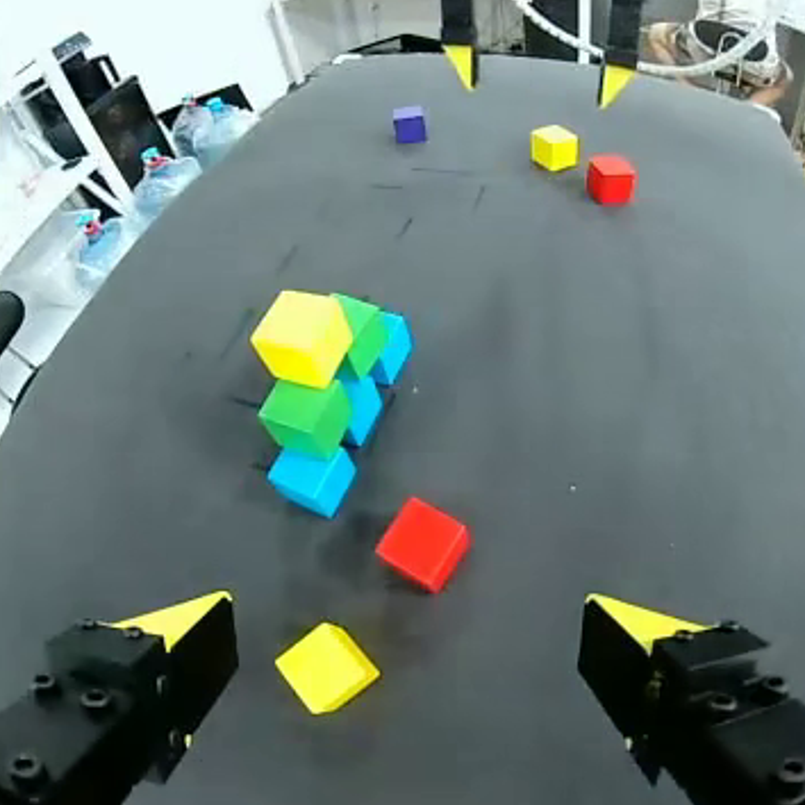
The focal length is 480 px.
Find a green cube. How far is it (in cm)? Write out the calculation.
Position in the image: (305, 417)
Endpoints: (260, 419), (349, 419)
Apparent span = 349 - 260 = 89 px
True span: about 4.2 cm
Distance from the camera = focal length * true span / apparent span = 480 * 4.2 / 89 = 22.7 cm
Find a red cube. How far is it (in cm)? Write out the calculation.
Position in the image: (421, 542)
Endpoints: (393, 524), (456, 564)
Apparent span = sqrt((456 - 393)^2 + (564 - 524)^2) = 75 px
True span: about 3.3 cm
Distance from the camera = focal length * true span / apparent span = 480 * 3.3 / 75 = 21.1 cm
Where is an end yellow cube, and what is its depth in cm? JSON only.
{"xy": [553, 144], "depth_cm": 34.4}
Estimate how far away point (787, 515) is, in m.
0.202
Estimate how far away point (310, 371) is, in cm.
20.3
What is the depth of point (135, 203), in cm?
130.3
